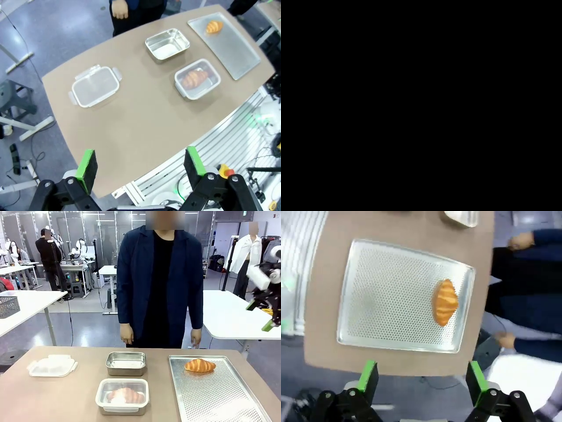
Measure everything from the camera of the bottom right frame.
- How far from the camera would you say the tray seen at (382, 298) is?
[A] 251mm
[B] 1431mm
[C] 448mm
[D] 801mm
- C
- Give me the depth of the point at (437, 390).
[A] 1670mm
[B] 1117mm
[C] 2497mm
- A
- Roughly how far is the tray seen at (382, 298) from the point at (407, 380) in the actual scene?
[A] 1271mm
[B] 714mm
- A
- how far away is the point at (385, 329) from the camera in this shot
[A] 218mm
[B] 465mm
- B
